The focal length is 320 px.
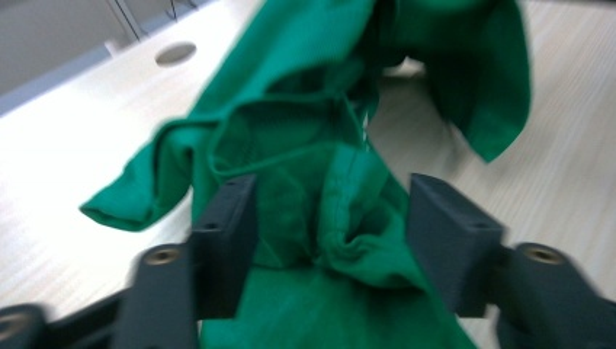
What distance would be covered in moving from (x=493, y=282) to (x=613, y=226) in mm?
146

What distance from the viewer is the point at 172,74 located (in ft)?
1.101

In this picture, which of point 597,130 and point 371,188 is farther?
point 597,130

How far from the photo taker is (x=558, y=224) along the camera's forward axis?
164 mm

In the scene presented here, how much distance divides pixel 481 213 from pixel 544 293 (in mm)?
23

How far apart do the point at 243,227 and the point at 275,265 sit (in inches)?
3.62

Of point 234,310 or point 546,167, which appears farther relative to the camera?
point 546,167

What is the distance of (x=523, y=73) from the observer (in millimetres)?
161

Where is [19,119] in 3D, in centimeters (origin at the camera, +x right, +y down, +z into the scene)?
(-30.3, -5.8, 32.9)

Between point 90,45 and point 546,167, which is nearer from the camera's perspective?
point 546,167

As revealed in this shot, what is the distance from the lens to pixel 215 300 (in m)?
0.073

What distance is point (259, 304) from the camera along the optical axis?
15.7 centimetres

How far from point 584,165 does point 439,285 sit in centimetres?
17.0

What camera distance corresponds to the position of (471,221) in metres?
0.070

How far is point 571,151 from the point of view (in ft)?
0.629

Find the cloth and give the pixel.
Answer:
(320,197)

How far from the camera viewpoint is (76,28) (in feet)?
4.109

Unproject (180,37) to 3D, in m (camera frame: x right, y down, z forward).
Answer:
(-0.160, -0.175, 0.397)
